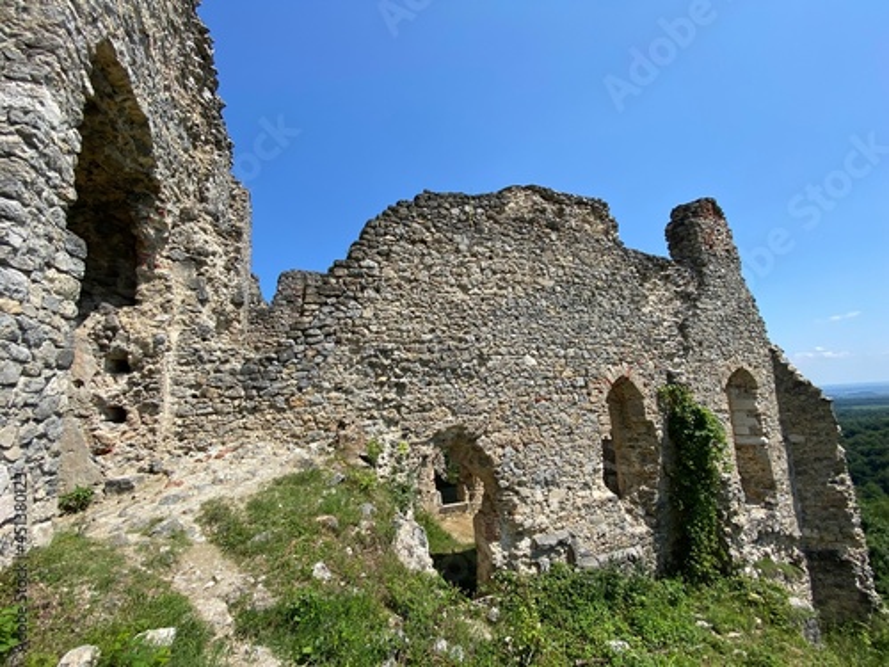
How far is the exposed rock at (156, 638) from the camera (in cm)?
290.1
